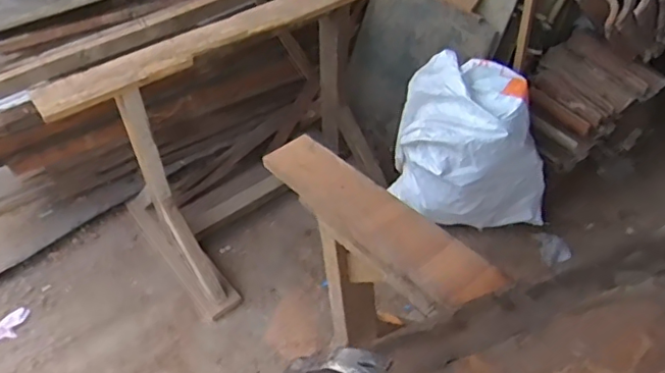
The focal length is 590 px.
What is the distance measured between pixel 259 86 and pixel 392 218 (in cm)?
126.0

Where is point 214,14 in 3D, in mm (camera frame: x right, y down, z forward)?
(-426, -621, 2114)

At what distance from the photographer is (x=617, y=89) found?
6.273 ft

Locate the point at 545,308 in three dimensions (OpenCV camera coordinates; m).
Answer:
(0.294, 0.168, 0.808)

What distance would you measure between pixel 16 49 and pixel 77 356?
1.017m

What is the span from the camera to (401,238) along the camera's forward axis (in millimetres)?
952

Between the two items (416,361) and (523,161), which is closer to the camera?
(416,361)

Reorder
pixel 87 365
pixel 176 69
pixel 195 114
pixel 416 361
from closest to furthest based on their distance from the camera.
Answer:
1. pixel 416 361
2. pixel 176 69
3. pixel 87 365
4. pixel 195 114

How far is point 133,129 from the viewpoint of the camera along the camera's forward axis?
63.10 inches

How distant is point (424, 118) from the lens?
6.046ft

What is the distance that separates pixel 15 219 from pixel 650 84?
2184 mm

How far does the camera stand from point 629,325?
0.760 m

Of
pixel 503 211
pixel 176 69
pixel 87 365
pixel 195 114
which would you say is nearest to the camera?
pixel 176 69

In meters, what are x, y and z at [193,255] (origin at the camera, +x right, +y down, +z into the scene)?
(-0.426, 0.211, 1.789)

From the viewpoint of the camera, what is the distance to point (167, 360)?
168.1cm

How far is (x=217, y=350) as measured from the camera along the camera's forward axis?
5.507ft

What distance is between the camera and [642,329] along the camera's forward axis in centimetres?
76.1

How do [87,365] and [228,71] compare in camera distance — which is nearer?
[87,365]

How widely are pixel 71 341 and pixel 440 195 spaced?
47.73 inches

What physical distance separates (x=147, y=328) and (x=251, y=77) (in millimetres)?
922

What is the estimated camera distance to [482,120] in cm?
173.7

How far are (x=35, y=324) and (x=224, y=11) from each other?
122.4 centimetres

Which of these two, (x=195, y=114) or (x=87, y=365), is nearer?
(x=87, y=365)
